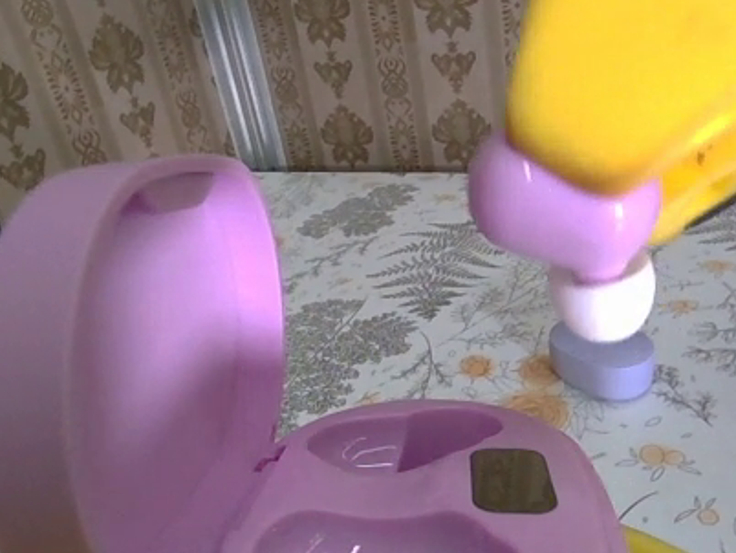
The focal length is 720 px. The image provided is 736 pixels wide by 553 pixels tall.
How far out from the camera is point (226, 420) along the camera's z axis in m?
0.093

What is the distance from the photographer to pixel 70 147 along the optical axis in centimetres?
66.7

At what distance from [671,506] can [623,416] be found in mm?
63

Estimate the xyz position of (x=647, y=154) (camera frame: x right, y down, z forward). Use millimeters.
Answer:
(27, -12, 67)

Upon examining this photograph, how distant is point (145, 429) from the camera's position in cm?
7.5

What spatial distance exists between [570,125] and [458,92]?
27.26 inches

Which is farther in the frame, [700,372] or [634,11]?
[700,372]

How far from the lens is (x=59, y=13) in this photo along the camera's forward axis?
650mm

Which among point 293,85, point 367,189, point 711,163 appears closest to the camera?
point 711,163

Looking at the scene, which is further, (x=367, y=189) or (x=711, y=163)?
(x=367, y=189)

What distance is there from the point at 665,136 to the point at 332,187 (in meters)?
0.679

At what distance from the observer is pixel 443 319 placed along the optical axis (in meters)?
0.469

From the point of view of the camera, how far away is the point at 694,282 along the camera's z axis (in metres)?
0.452

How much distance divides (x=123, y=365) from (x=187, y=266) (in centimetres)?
1.8

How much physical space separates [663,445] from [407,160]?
20.78 inches

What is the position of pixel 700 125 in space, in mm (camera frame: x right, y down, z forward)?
(31, -14, 64)

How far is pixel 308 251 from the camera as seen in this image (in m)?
0.605

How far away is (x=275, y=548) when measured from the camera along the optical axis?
0.066 metres

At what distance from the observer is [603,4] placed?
6.5 centimetres

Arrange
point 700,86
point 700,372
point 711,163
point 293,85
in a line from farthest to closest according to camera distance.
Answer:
point 293,85 > point 700,372 > point 711,163 > point 700,86

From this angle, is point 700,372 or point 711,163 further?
point 700,372

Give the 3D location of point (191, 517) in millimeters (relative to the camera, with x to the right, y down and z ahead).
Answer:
(-18, 25, 75)
